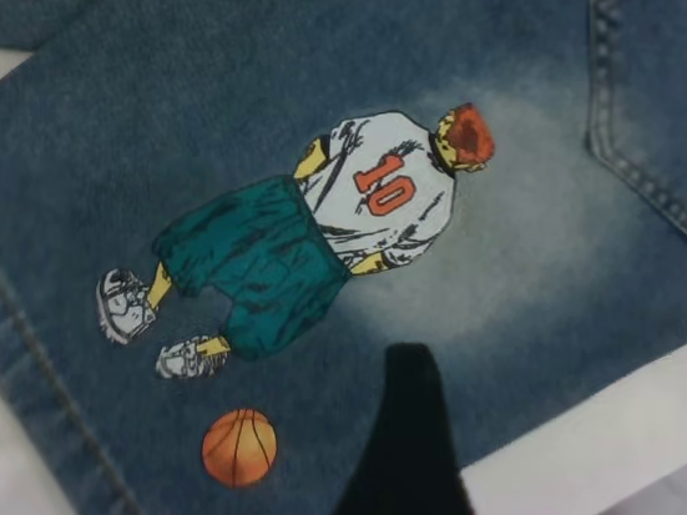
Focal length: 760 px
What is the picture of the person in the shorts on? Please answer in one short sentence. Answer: The picture is on a piece of blue denim.
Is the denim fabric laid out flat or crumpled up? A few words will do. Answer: Laid out flat
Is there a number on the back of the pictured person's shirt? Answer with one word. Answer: Yes
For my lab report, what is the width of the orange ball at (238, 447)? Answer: 2.6 cm
